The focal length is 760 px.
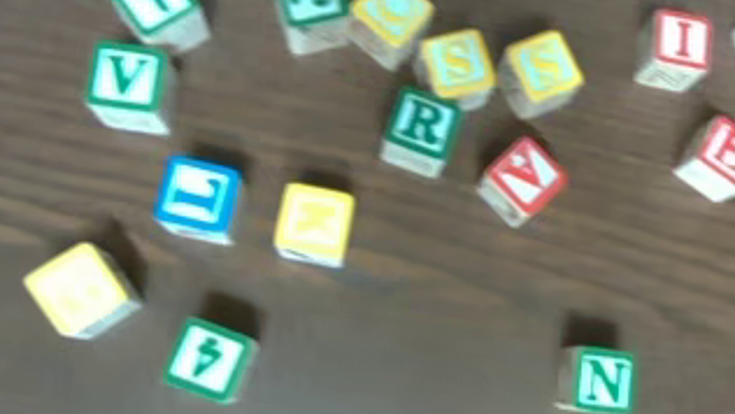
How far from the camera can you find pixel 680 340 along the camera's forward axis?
0.37 m

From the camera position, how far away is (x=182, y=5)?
37.2cm

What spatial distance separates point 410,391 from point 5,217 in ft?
0.67

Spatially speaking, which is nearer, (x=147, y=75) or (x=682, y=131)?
(x=147, y=75)

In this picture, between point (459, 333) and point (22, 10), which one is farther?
point (22, 10)

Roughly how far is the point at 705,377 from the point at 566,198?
4.75 inches

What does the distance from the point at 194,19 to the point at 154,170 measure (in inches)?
2.88

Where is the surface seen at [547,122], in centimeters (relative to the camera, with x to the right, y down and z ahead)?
(9.6, -4.5, 39.9)

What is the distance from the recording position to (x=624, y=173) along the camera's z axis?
394mm

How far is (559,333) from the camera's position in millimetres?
373

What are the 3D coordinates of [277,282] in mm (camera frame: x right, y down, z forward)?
(-41, 37, 374)

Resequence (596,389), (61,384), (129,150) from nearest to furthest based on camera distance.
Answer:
(596,389)
(61,384)
(129,150)

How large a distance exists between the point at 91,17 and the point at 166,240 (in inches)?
4.55

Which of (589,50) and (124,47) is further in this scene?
(589,50)

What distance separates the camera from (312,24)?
373 mm

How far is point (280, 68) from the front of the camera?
0.40m

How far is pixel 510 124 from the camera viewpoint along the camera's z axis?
1.304 ft

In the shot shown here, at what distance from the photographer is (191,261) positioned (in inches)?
14.77

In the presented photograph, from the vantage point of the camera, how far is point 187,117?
391mm

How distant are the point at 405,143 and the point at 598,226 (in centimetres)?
11.3

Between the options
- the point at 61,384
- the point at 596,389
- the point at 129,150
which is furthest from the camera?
the point at 129,150

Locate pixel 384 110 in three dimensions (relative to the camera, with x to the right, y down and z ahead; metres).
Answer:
(0.011, -0.048, 0.397)

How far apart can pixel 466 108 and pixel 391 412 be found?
0.516ft
